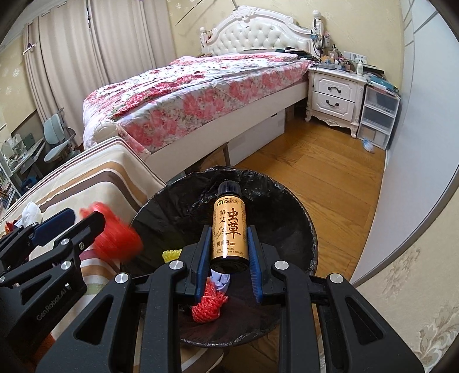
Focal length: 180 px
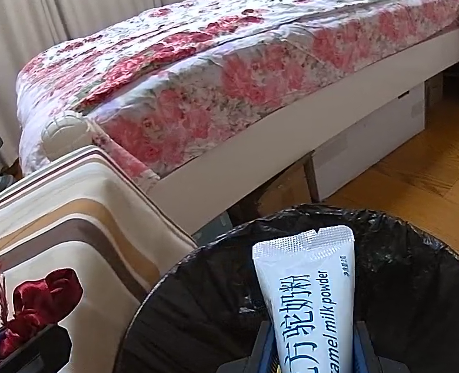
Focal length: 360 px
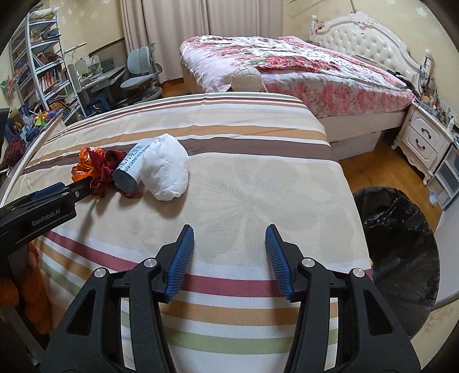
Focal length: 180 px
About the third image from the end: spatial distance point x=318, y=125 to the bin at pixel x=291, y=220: 161.8 cm.
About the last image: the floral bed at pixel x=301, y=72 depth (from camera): 51.3 cm.
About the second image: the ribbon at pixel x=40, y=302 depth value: 14.0 cm.
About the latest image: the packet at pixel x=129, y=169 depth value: 14.1 cm.
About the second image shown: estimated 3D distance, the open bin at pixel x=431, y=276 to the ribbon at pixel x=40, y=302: 25.1 cm.
